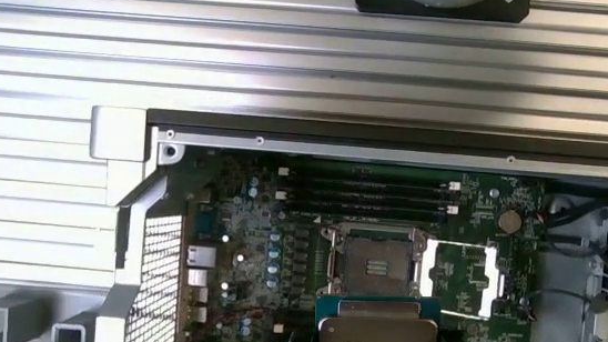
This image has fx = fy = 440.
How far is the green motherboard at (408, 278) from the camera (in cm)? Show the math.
Physical size ≈ 28.8 cm
Opposite edges: (214, 268), (536, 286)
Size in the image = √((536 - 214)² + (286 - 268)²) = 323 px
Distance = focal length × physical size / size in the image = 440 × 28.8 / 323 = 39.2 cm
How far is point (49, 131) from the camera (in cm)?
41.6
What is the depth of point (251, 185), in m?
0.392
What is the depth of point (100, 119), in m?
0.242
